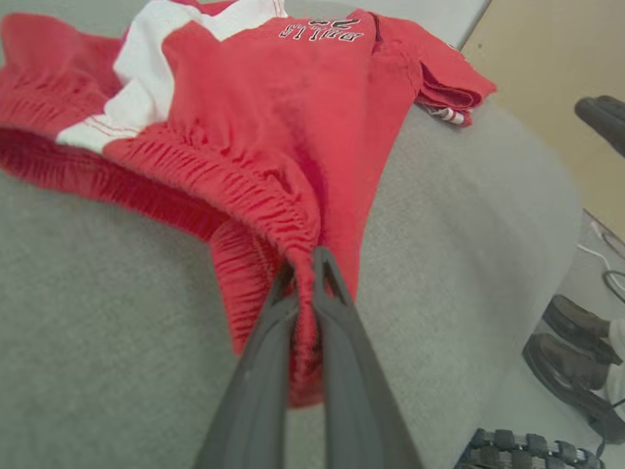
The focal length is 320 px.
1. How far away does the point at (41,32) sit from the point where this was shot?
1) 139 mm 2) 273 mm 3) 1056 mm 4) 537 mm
1)
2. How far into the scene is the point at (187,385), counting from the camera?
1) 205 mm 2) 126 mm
2)
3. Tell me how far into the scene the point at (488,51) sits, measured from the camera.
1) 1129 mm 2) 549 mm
1)
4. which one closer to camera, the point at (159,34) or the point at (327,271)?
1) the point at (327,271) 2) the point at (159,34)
1)
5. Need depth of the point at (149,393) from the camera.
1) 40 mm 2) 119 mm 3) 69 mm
2)
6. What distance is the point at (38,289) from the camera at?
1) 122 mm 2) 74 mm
1)
